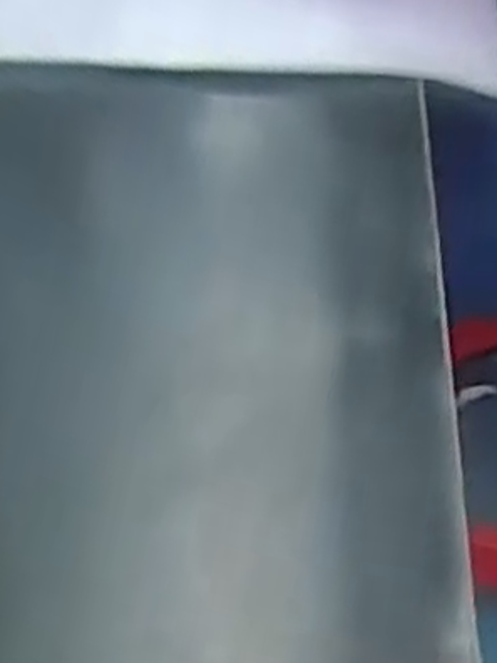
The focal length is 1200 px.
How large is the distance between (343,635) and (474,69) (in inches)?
22.74

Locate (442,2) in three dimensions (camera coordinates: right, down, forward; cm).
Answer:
(12.0, -20.3, 80.5)

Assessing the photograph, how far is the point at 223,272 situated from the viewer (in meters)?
0.631

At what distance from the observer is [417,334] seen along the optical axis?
1.821 ft

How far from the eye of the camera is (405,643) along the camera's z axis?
0.432 metres

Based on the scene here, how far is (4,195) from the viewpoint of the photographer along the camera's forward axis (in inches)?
25.95

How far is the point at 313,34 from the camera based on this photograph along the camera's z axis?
873 mm

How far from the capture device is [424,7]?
31.72 inches

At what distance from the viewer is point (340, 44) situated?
0.873 meters

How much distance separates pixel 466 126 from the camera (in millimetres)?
771

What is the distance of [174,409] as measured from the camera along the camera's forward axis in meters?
0.513

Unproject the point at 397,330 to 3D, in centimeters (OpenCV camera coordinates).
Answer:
(6.7, 0.1, 56.2)

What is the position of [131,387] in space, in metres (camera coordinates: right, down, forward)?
(-0.051, 0.025, 0.524)

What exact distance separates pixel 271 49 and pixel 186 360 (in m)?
0.442
